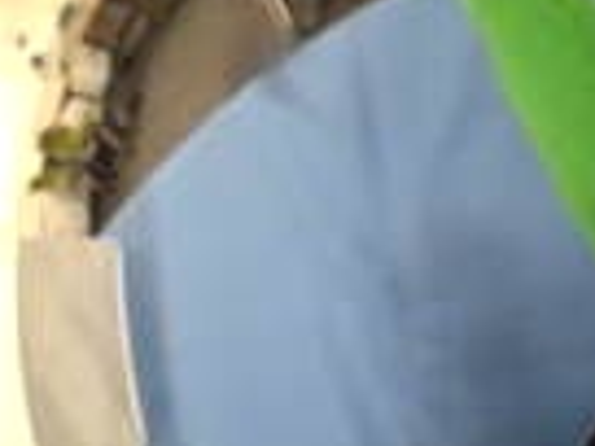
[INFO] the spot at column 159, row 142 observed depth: 80.8 inches
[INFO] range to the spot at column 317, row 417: 7.5 inches
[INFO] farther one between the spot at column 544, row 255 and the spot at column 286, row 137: The spot at column 286, row 137
